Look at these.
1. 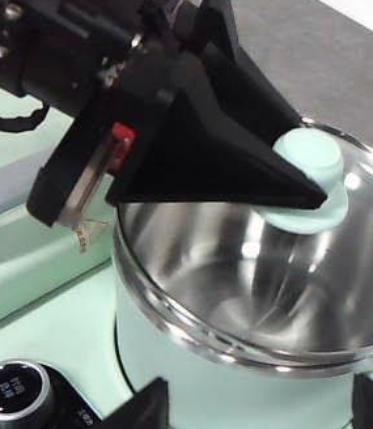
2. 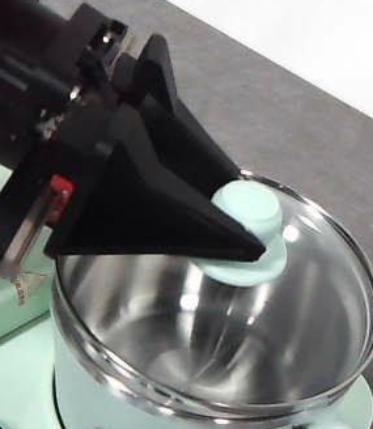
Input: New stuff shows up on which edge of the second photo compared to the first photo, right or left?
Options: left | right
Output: right
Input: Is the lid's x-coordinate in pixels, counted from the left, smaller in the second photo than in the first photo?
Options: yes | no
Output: yes
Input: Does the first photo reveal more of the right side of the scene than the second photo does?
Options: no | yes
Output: no
